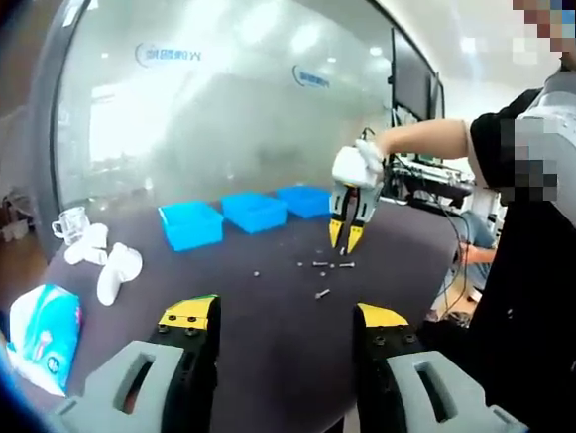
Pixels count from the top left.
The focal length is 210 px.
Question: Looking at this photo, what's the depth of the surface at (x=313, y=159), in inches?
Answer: 38.5 in.

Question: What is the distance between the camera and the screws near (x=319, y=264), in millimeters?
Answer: 347 mm.

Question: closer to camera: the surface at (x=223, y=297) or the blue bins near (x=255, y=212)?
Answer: The surface at (x=223, y=297).

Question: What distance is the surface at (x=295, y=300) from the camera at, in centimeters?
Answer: 26.4 cm.

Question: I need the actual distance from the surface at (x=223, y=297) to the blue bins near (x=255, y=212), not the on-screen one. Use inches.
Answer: 9.0 in.

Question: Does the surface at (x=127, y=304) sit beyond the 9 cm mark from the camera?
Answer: Yep.

